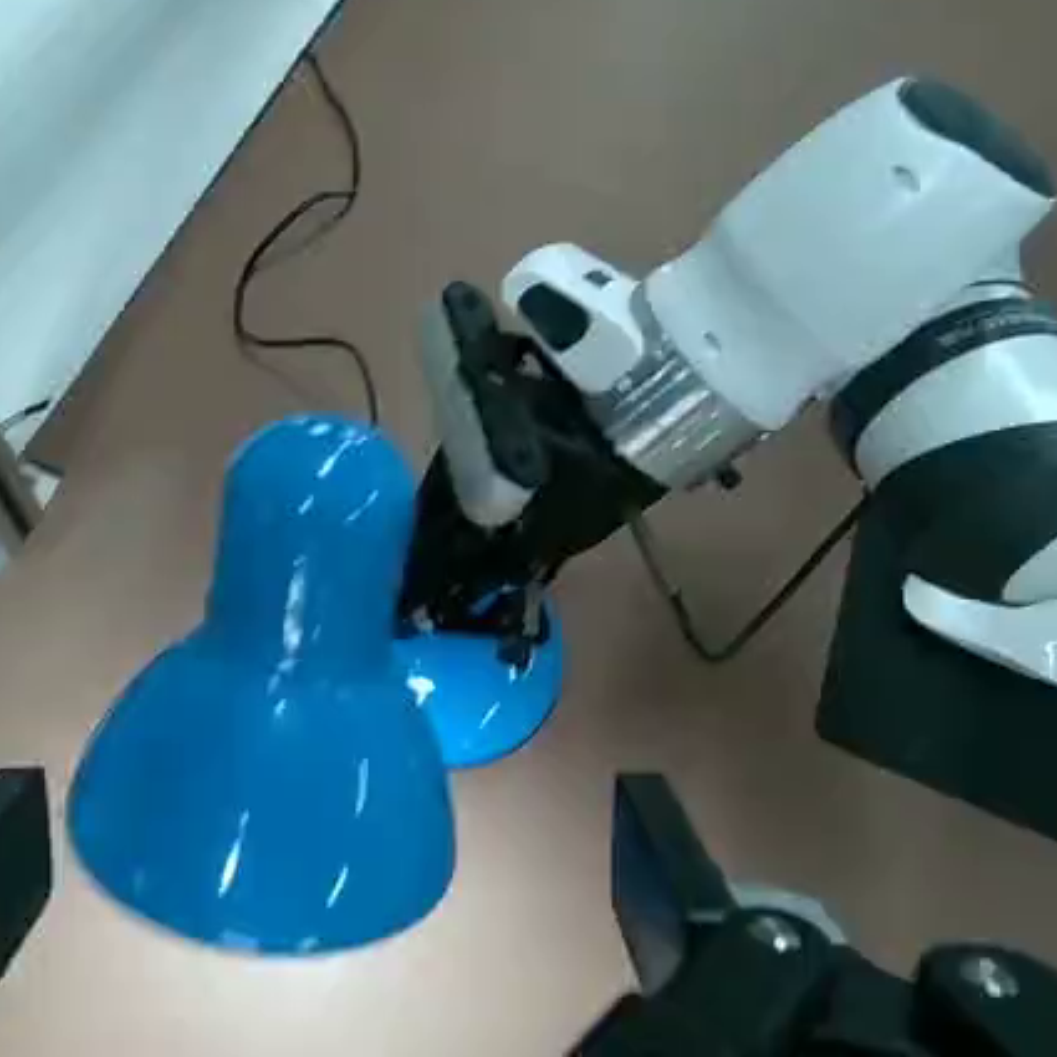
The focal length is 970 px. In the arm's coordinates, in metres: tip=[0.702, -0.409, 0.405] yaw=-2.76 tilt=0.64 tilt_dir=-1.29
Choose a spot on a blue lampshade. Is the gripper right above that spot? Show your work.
Blue lampshade: pixel (259, 802)
Spot straight below the gripper: (331, 853)
Gap right in the image ≈ -0.017 m
Gap up in the image ≈ 0.011 m
Image right, in the arm's axes = (cos(yaw), sin(yaw)) = (cos(-2.76), sin(-2.76)) = (-0.928, -0.372)
Image up, in the arm's axes = (-sin(yaw), cos(yaw)) = (0.372, -0.928)
Move = gap right * image right + gap up * image up = -0.017 * (-0.928, -0.372) + 0.011 * (0.372, -0.928) = (0.020, -0.004) m
New position = tip + move = (0.702, -0.409) + (0.020, -0.004) = (0.722, -0.413) m
Distance to move = sqrt(0.020^2 + (-0.004)^2) = 0.02040 m
Lined up (within 0.02 m)? 0.02040 >= 0.02, so no
